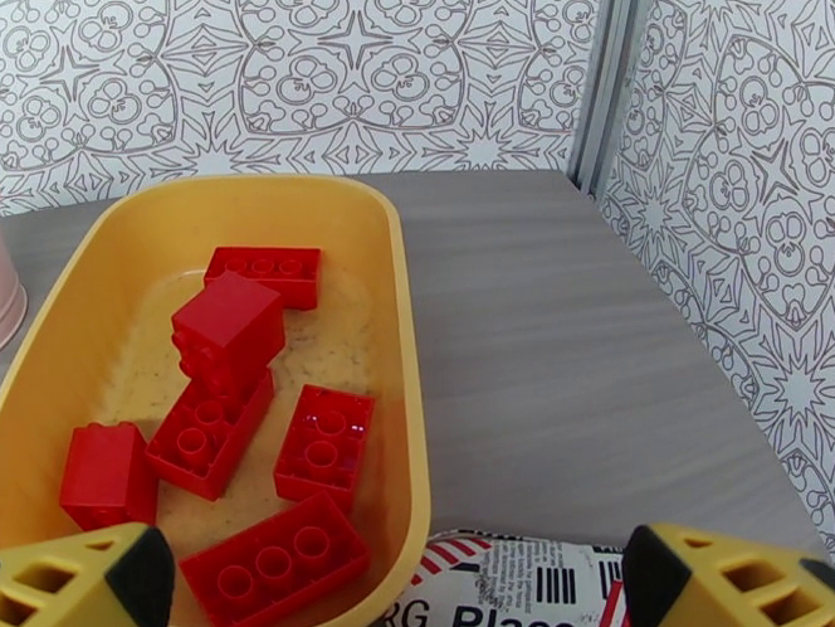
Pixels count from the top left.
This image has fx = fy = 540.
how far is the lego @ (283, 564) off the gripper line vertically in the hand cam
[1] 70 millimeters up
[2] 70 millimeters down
2
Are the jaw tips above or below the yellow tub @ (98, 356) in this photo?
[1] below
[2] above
1
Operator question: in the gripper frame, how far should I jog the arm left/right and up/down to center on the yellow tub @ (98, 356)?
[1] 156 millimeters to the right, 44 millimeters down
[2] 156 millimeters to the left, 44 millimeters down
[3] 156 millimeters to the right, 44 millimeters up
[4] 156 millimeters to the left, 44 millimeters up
2
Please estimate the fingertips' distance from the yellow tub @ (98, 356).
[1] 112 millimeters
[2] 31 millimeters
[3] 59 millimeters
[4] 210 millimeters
4
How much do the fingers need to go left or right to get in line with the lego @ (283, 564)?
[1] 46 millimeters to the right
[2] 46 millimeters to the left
2
